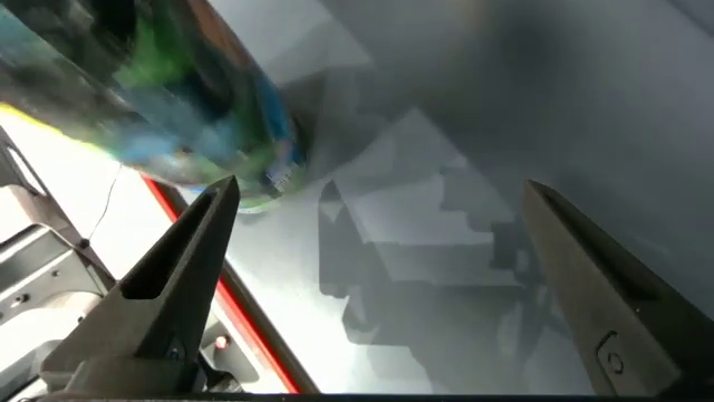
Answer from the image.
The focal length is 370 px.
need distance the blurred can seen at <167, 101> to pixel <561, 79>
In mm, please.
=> 218 mm
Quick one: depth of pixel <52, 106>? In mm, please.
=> 74 mm
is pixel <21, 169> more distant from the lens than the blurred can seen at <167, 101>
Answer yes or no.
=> yes
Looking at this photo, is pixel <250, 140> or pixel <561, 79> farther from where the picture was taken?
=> pixel <561, 79>
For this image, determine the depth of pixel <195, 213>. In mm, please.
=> 100 mm
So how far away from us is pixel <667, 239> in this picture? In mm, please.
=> 197 mm
